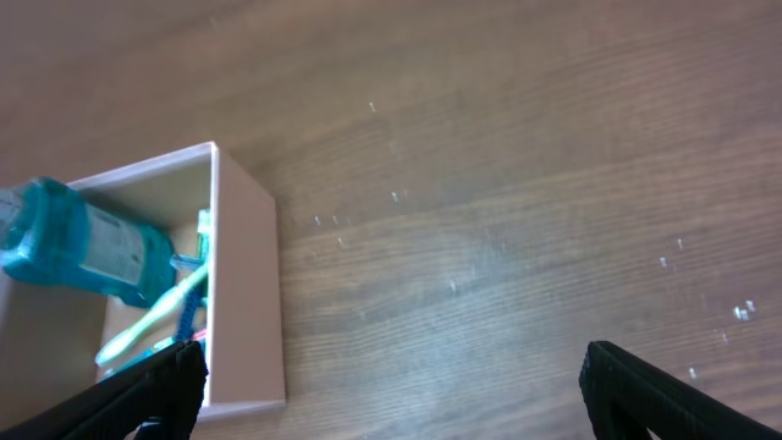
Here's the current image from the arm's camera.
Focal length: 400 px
(1) Is the blue mouthwash bottle located at (75, 246) positioned to the left or right of the gripper in this frame?
Solution: left
(2) Depth to the blue mouthwash bottle located at (75, 246), please.
Solution: 28.9 cm
